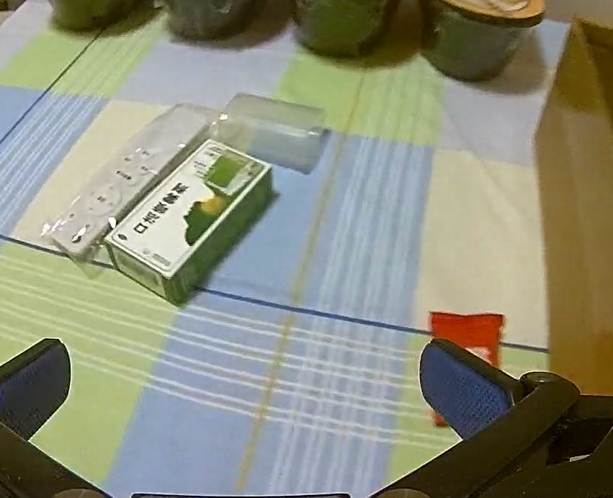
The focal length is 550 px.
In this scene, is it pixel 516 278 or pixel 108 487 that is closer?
pixel 108 487

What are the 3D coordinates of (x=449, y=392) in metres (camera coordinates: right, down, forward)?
(0.031, 0.031, 0.114)

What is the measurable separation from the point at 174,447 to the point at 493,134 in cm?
34.5

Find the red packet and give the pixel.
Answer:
(465, 334)

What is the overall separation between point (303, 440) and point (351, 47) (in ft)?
1.184

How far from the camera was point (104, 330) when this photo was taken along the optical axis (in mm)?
321

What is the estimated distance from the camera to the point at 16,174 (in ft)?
1.309

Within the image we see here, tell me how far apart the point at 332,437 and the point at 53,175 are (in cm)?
28.6

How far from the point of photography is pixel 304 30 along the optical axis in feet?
1.628

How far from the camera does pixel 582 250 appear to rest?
299 millimetres

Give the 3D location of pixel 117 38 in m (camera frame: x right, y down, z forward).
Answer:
(-0.193, -0.218, 0.524)

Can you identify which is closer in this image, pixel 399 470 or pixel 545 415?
pixel 545 415

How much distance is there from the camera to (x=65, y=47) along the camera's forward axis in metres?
0.513

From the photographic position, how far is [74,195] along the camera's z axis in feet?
1.270

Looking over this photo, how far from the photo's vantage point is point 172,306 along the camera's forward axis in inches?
13.21

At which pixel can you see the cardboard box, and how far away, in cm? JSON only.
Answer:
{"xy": [591, 231], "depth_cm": 28.5}

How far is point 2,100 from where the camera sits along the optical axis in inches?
17.98

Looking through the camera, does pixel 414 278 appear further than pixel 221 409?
Yes

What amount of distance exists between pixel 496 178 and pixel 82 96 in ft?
1.192
